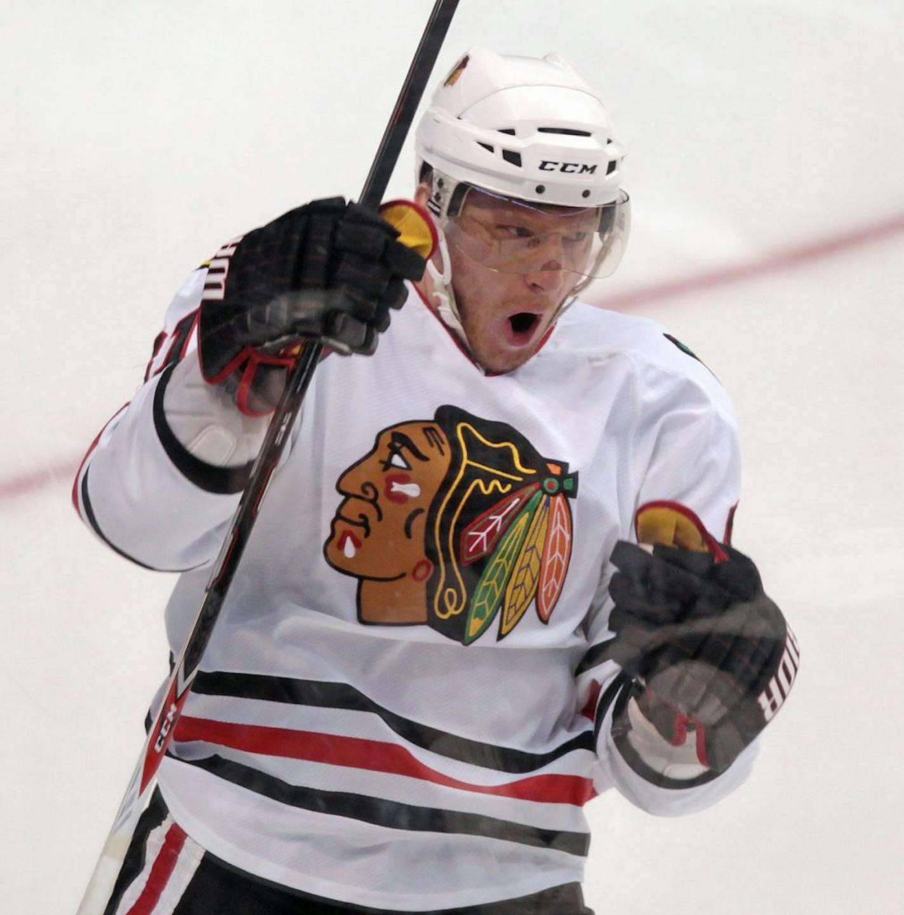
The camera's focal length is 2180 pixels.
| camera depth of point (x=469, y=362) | 2.45m. |
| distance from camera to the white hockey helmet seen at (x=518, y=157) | 2.39m. |
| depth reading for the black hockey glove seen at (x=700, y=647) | 2.30m. |
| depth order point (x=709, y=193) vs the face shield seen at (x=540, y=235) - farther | Point (x=709, y=193). |
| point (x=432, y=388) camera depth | 2.43m. |
